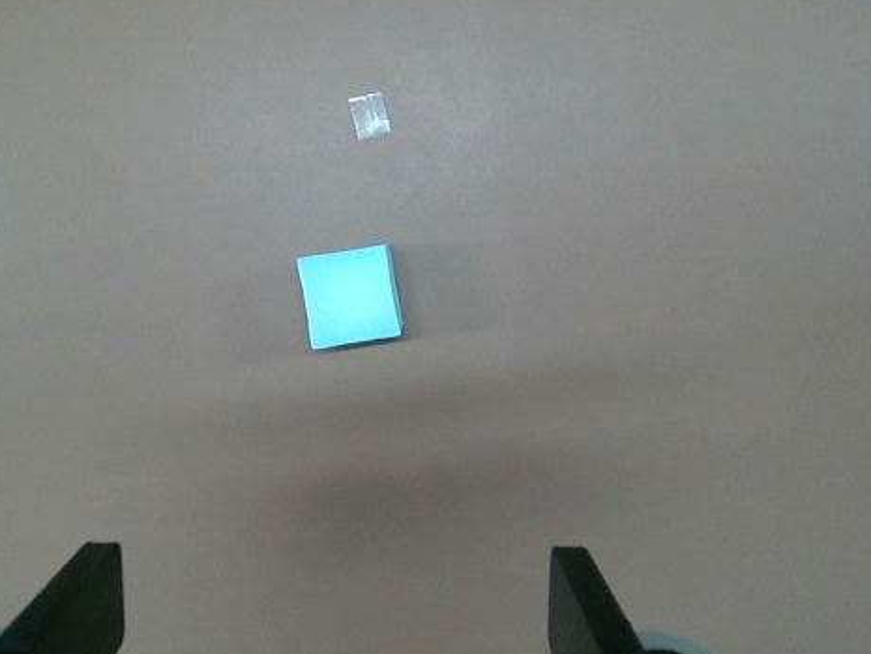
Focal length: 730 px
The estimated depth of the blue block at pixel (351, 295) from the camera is 0.476 metres.
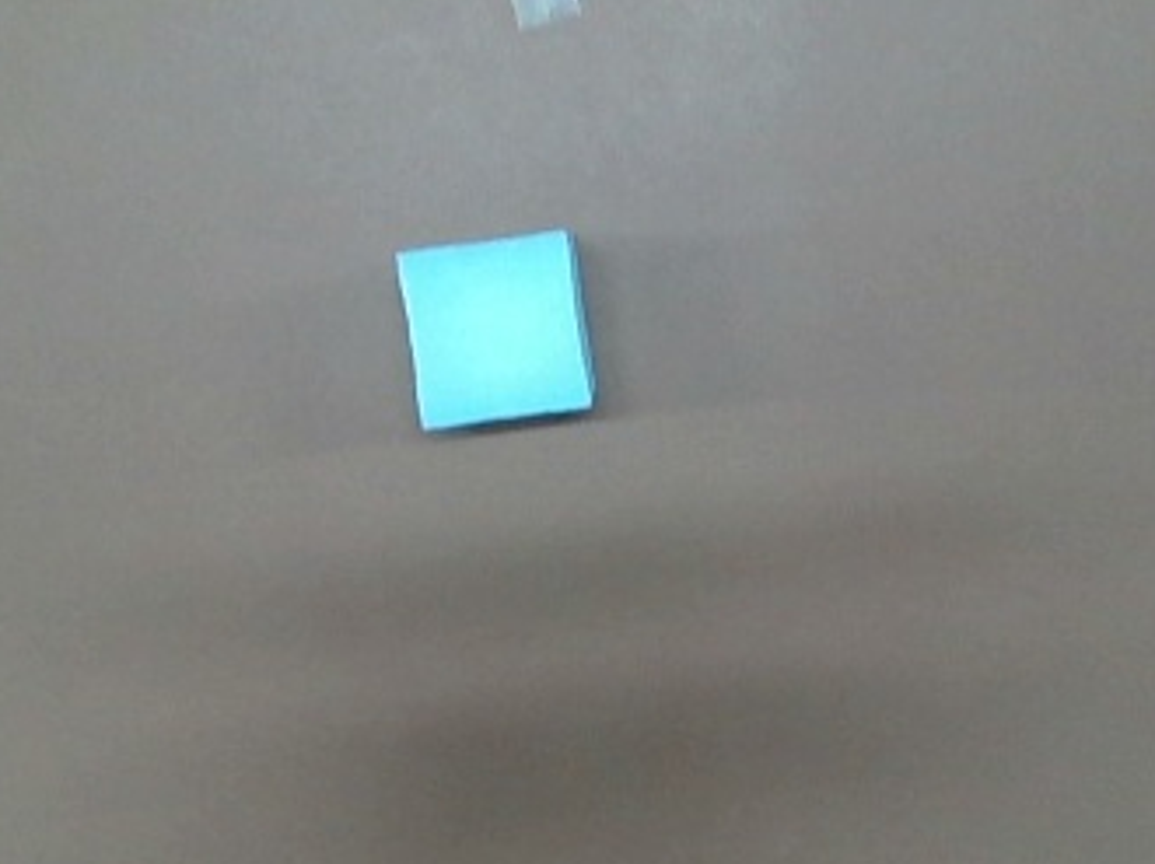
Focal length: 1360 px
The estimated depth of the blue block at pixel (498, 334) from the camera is 0.459 metres.
